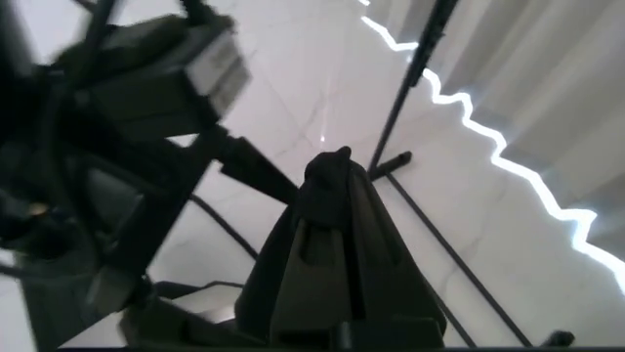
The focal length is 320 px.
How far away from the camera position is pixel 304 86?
4.494 feet

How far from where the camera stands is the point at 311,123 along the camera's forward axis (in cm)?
127.2

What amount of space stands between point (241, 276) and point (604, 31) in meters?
1.17

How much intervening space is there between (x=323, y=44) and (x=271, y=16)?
32.3 cm

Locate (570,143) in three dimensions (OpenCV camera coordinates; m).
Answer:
(0.827, -0.097, 0.988)

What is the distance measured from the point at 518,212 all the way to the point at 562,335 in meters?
0.39

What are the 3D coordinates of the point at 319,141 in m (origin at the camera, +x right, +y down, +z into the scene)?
(0.035, -0.128, 1.229)

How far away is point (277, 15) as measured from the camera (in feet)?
5.20

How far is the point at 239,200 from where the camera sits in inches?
42.19

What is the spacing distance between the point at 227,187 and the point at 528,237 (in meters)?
1.05

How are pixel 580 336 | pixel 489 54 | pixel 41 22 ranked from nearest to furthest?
1. pixel 580 336
2. pixel 489 54
3. pixel 41 22

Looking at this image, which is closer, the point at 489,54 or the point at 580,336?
the point at 580,336

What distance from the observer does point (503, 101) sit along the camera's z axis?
1130 millimetres

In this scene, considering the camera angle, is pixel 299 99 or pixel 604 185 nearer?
pixel 604 185

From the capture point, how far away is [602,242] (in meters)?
1.02

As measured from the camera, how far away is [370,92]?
4.484 ft

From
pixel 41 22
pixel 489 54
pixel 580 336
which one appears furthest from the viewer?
pixel 41 22

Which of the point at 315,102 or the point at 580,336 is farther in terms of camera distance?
the point at 315,102

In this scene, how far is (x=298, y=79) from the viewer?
138.7 cm

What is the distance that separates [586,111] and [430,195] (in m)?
0.50

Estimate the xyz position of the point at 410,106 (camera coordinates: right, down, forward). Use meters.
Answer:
(0.423, -0.289, 1.335)

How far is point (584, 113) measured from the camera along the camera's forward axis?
89.9cm

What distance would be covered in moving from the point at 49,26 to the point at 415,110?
5.581 ft
